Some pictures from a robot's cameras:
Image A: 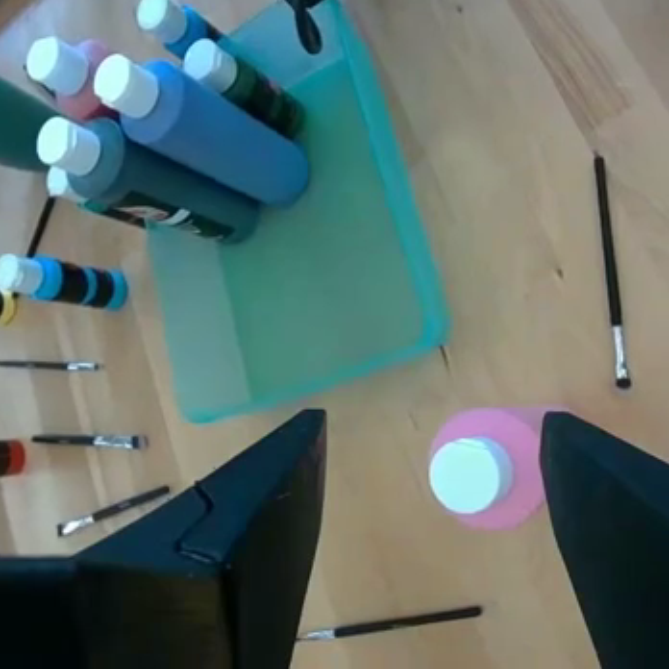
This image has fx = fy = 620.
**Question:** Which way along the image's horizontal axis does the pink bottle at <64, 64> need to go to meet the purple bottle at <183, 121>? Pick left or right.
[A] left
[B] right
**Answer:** B

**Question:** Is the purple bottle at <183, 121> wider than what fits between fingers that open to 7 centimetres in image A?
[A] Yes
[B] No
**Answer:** B

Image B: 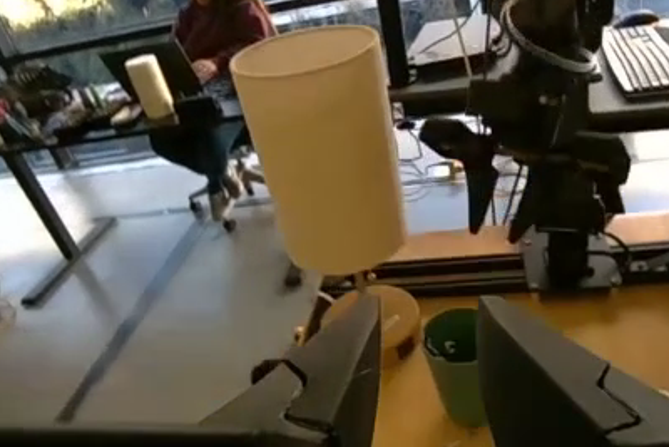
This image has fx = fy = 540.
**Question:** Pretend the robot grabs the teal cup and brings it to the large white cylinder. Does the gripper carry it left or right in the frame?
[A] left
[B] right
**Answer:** A

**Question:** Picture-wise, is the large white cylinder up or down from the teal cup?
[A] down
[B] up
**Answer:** B

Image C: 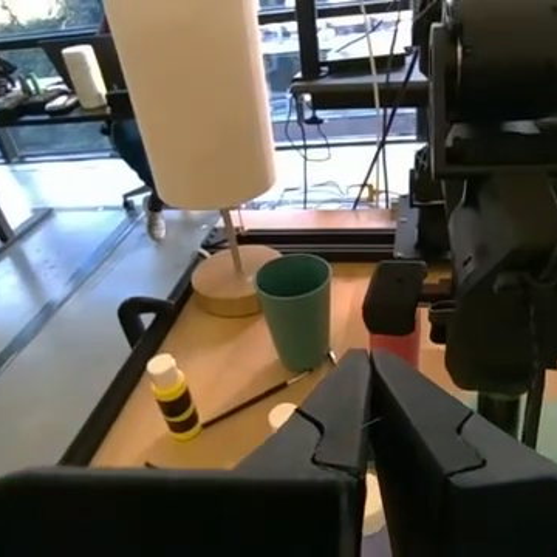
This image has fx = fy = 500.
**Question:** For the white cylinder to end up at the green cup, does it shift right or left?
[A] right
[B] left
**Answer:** A

